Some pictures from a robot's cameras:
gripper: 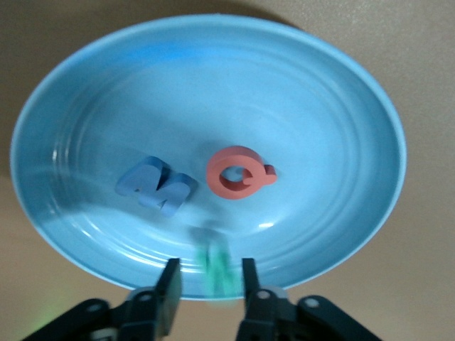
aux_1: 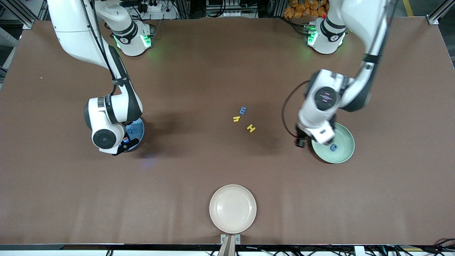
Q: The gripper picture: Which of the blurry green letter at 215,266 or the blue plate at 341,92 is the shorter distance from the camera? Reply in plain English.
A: The blue plate is the nearer one.
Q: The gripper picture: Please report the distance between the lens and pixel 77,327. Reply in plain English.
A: Roughly 9.6 cm.
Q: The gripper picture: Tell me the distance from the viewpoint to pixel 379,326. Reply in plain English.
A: It's 31.6 cm away.
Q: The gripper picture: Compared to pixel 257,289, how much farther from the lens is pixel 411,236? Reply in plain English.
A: Pixel 411,236 sits 8.5 cm further back.
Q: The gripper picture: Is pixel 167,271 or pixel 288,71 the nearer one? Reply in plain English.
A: Pixel 288,71, by the look of it.
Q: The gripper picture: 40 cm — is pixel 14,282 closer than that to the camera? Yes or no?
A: Yes.
